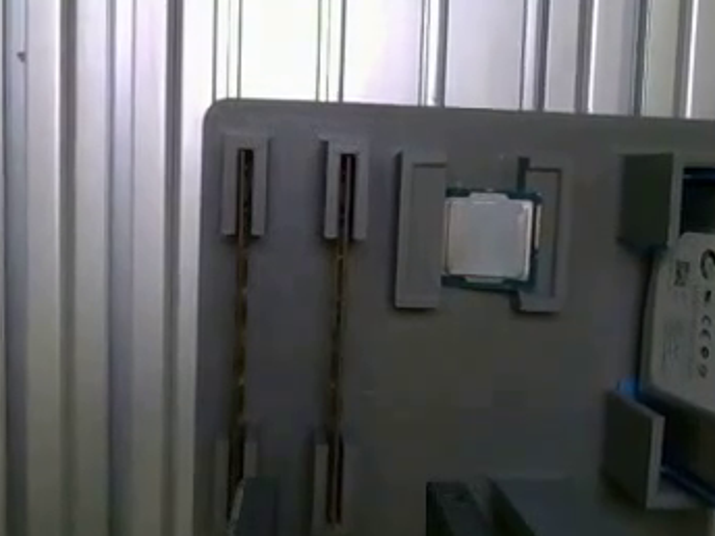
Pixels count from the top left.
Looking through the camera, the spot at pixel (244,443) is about 30 cm away.
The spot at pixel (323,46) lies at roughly 31 cm from the camera.
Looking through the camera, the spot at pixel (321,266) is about 31 cm away.
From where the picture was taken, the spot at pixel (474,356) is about 32 cm away.
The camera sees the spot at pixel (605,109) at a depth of 32 cm.
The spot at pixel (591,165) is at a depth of 32 cm.
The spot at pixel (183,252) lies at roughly 31 cm from the camera.
